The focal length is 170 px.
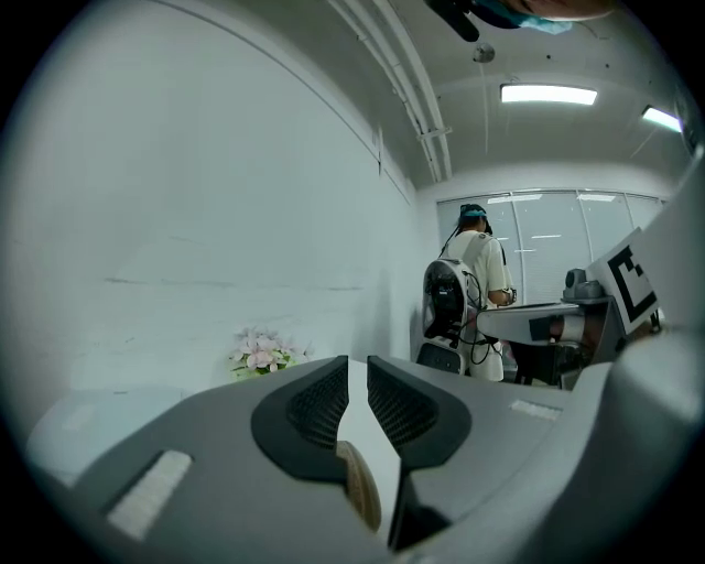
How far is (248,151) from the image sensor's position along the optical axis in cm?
39.4

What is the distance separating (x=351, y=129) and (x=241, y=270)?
1.093 metres

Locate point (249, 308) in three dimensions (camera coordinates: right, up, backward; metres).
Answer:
(-0.299, -0.084, -0.428)

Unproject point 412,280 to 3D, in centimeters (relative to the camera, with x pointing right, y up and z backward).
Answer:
(65.7, -0.6, -180.1)

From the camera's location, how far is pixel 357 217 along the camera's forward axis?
900 mm

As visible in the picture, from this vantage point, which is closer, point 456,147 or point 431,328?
point 431,328

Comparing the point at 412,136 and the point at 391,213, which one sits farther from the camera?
the point at 412,136

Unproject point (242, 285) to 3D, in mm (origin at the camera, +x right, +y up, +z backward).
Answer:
(-309, -17, -414)

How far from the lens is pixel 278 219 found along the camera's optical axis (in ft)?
1.657

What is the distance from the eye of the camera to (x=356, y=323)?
34.40 inches

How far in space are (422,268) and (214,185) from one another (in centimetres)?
226.2

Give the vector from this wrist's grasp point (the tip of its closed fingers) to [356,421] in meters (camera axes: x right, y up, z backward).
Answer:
(-0.002, -0.266, -0.199)

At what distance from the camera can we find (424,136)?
1280 millimetres

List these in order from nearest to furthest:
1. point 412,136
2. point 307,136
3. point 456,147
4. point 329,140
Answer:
point 307,136 < point 329,140 < point 456,147 < point 412,136

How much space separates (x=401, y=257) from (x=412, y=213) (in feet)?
2.701

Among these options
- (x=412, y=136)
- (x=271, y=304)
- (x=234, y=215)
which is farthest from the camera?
(x=412, y=136)

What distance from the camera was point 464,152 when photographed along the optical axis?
1.824 metres

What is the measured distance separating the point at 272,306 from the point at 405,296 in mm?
1346

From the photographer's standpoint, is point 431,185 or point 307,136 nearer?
point 307,136

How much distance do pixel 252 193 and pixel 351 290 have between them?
1.981ft

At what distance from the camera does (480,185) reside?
1.736 meters

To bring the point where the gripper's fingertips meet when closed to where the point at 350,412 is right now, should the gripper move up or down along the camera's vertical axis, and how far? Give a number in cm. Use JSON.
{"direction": "down", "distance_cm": 26.7}

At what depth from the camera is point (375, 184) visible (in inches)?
43.20

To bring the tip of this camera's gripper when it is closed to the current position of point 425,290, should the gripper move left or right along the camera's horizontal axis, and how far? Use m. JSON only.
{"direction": "right", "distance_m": 0.387}

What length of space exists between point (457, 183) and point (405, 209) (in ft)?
3.503

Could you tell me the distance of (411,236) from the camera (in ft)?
5.965

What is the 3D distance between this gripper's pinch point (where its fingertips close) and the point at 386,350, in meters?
1.228
